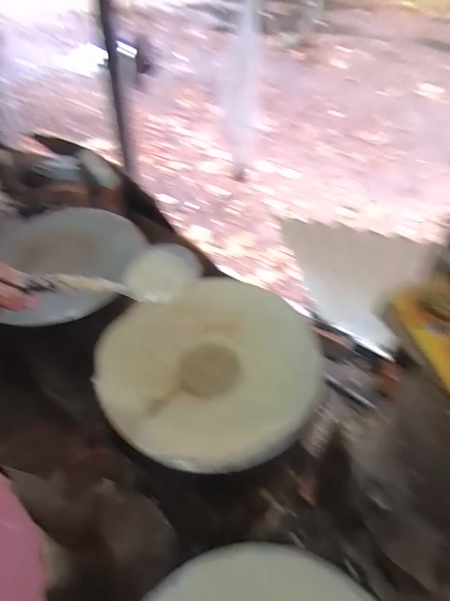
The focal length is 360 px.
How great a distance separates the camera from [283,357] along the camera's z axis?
0.67 metres

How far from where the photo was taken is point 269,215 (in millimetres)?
2477

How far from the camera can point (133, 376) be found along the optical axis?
2.052 feet

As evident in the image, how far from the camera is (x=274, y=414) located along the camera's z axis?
577 mm

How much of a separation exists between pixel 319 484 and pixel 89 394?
2.568ft

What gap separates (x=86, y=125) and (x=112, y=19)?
1.06 metres

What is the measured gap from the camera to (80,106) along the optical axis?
7.830ft

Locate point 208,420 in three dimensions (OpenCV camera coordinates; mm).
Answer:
(-25, 190, 578)

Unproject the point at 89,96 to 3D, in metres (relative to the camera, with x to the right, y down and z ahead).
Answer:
(-0.830, -1.253, 2.236)

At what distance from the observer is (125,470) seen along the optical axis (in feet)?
4.15

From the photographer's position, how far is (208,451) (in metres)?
0.54

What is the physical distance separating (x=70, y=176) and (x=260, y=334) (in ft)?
3.04

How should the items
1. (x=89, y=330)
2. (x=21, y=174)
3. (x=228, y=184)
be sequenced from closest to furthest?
(x=89, y=330)
(x=21, y=174)
(x=228, y=184)

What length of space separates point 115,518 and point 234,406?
877 mm

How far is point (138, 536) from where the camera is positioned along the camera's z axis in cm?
115.3

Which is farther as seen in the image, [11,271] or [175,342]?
[175,342]

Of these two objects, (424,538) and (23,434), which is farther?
(23,434)

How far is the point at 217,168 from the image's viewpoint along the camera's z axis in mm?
2787

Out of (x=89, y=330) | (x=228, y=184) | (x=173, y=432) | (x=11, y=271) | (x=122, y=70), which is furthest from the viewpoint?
(x=228, y=184)

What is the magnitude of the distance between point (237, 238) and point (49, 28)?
5.104ft

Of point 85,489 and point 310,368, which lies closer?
point 310,368

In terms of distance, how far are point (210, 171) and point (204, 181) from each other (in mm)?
147

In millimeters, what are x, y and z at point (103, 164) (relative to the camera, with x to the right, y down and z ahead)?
(-414, -465, 1243)
